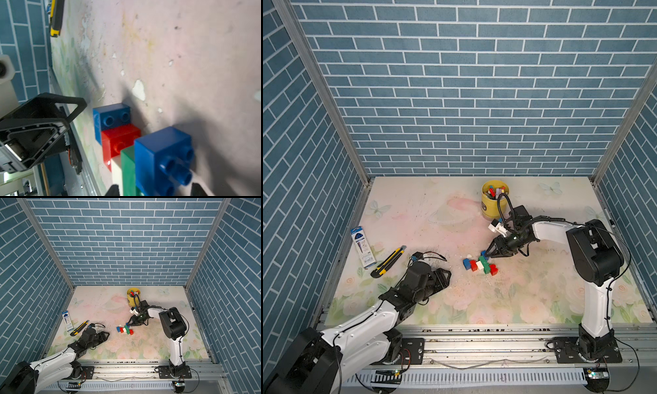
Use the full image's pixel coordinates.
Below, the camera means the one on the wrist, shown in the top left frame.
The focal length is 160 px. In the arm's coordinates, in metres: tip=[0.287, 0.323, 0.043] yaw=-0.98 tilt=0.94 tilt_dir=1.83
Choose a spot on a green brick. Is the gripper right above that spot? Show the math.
Green brick: at (128, 185)
Going straight down, the gripper lands at: (151, 190)
Offset right in the picture ≈ -0.024 m
Offset up in the picture ≈ -0.013 m (measured in the arm's xy plane; from this camera angle, the point appears above the landing spot)
Picture right, in the arm's axes = (cos(yaw), sin(yaw)) = (cos(-0.98), sin(-0.98)) = (0.557, -0.830)
Picture up, in the arm's axes = (-sin(yaw), cos(yaw)) = (0.830, 0.557)
Move = offset right * picture right + offset up * picture up = -0.024 * (0.557, -0.830) + (-0.013) * (0.830, 0.557) = (-0.024, 0.013) m
New position = tip + move = (0.287, 0.323) + (-0.024, 0.013) = (0.263, 0.336) m
Length of the move = sqrt((-0.024)^2 + 0.013^2) = 0.027 m
Lined up (within 0.02 m)? 0.027 >= 0.02, so no
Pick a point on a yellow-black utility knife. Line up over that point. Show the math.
Yellow-black utility knife: at (57, 7)
Going straight down, the gripper lands at: (151, 190)
Offset right in the picture ≈ -0.305 m
Offset up in the picture ≈ 0.167 m
Picture right, in the arm's axes = (cos(yaw), sin(yaw)) = (cos(-0.98), sin(-0.98)) = (0.557, -0.830)
Picture up, in the arm's axes = (-sin(yaw), cos(yaw)) = (0.830, 0.557)
Move = offset right * picture right + offset up * picture up = -0.305 * (0.557, -0.830) + 0.167 * (0.830, 0.557) = (-0.031, 0.346) m
New position = tip + move = (0.287, 0.323) + (-0.031, 0.346) = (0.256, 0.669) m
Length of the move = sqrt((-0.031)^2 + 0.346^2) = 0.347 m
Lined up already (within 0.02 m)? 0.347 >= 0.02, so no
